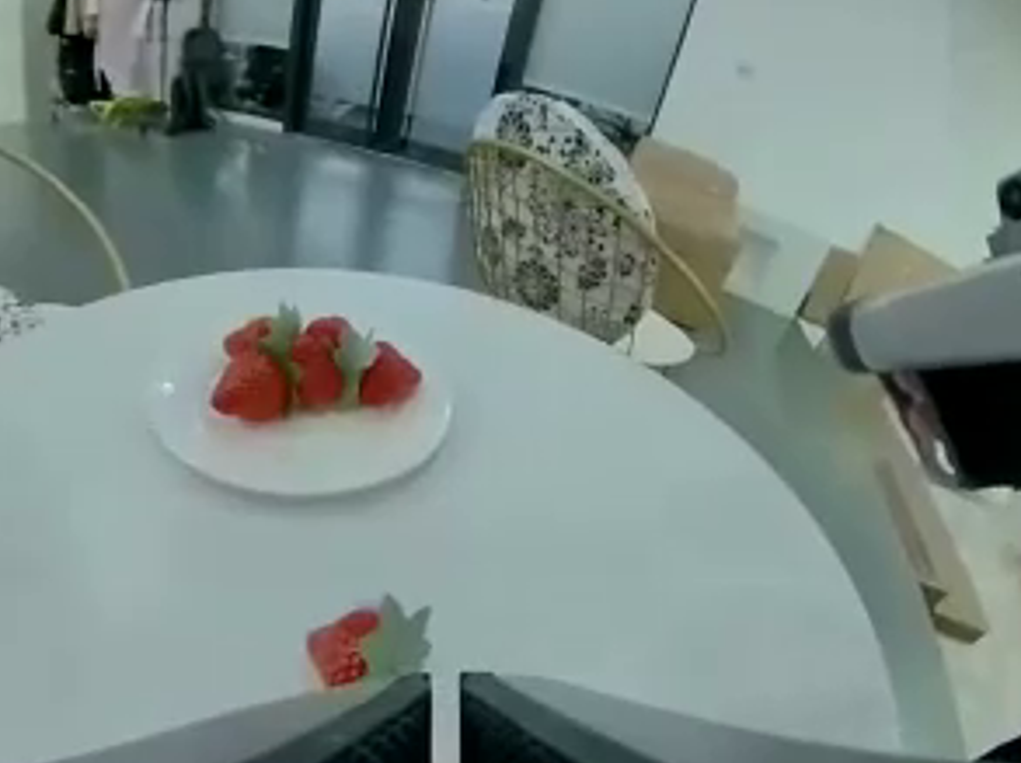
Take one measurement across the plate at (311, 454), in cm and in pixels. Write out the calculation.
True size ≈ 13.9 cm
Edge pixels: (155, 428), (451, 418)
Apparent size = sqrt((451 - 155)^2 + (428 - 418)^2) = 296 px
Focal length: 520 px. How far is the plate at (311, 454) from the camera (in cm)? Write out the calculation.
Depth = focal length * true size / apparent size = 520 * 13.9 / 296 = 24.4 cm
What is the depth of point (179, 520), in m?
0.189
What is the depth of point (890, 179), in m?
2.336
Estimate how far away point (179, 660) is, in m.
0.149
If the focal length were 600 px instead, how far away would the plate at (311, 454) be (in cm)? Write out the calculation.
Depth = focal length * true size / apparent size = 600 * 13.9 / 296 = 28.2 cm
